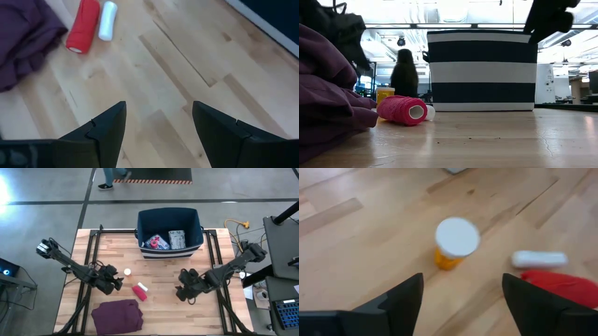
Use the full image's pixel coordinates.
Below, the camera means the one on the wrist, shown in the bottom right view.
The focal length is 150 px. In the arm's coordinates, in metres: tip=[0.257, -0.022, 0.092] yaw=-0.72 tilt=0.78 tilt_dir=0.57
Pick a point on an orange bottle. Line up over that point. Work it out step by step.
Orange bottle: pixel (455, 244)
Spot straight below the gripper: (437, 296)
Offset right in the picture ≈ 0.003 m
Offset up in the picture ≈ 0.041 m
Picture right, in the arm's axes = (cos(yaw), sin(yaw)) = (cos(-0.72), sin(-0.72)) = (0.752, -0.659)
Picture up, in the arm's axes = (-sin(yaw), cos(yaw)) = (0.659, 0.752)
Move = offset right × picture right + offset up × picture up = 0.003 × (0.752, -0.659) + 0.041 × (0.659, 0.752) = (0.029, 0.029) m
Goal = tip + move = (0.257, -0.022) + (0.029, 0.029) = (0.286, 0.007) m
Distance to move = √(0.029² + 0.029²) = 0.041 m
Lined up to begin with (within 0.02 m)? 0.041 ≥ 0.02, so no
